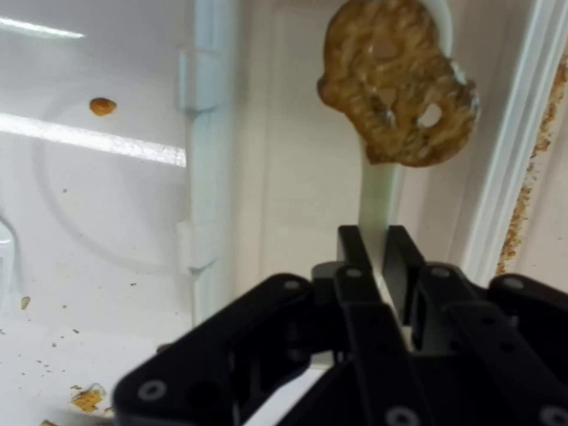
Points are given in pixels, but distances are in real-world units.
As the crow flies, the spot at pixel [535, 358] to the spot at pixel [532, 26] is 17.5 cm.
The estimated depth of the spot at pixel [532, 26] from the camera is 19.9 cm.
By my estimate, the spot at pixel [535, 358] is 8.5 cm from the camera.
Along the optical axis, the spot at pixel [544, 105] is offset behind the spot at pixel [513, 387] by 14.2 cm.
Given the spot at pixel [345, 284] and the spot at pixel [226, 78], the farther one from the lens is the spot at pixel [226, 78].
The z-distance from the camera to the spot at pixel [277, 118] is 22.8 cm.
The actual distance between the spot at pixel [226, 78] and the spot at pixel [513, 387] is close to 18.2 cm.
